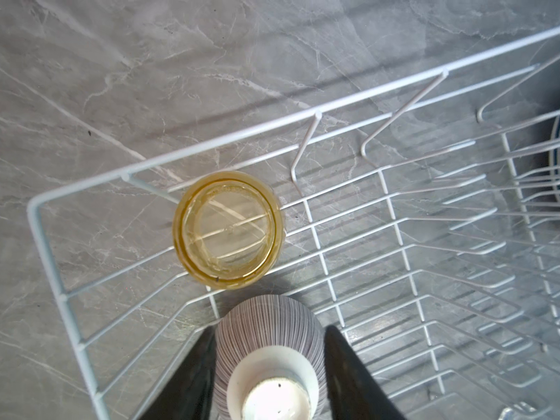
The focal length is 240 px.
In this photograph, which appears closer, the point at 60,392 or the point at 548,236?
the point at 60,392

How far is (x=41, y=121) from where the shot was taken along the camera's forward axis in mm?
216

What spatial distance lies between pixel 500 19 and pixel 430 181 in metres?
0.20

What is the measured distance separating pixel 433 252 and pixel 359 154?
134 millimetres

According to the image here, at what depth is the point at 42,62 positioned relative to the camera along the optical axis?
21.5 centimetres

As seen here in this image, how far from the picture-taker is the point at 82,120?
8.70 inches

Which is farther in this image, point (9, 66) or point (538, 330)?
point (538, 330)

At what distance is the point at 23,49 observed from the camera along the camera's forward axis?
21.3cm

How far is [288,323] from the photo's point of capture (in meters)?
0.20

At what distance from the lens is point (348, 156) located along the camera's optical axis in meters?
0.26

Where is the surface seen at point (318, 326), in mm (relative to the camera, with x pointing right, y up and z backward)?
(34, -99, -217)

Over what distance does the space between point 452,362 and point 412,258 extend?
0.402 ft

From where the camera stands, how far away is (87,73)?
0.725 feet

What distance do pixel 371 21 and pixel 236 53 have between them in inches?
6.06

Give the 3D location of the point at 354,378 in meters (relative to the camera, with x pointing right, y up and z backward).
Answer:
(0.021, -0.045, -0.069)

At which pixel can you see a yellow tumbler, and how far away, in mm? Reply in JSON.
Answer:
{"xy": [229, 229], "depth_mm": 242}

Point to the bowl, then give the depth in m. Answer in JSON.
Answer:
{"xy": [267, 334], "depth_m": 0.186}

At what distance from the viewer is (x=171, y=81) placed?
9.13 inches

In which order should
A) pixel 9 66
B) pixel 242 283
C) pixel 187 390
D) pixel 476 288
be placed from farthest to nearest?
pixel 476 288, pixel 9 66, pixel 242 283, pixel 187 390
